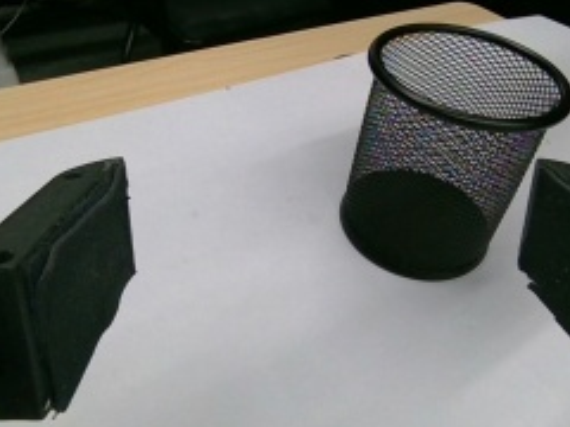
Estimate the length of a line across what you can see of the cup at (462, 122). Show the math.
True size ≈ 12.7 cm
Edge pixels: (433, 279), (479, 32)
Apparent size = √((479 - 433)² + (279 - 32)²) = 251 px
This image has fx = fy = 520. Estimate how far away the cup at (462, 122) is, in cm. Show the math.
Depth = focal length × true size / apparent size = 520 × 12.7 / 251 = 26.3 cm
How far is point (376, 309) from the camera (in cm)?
24.5
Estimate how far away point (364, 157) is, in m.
0.25
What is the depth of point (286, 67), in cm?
45.8
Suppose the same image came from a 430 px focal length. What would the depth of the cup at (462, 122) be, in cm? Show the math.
Depth = focal length × true size / apparent size = 430 × 12.7 / 251 = 21.8 cm
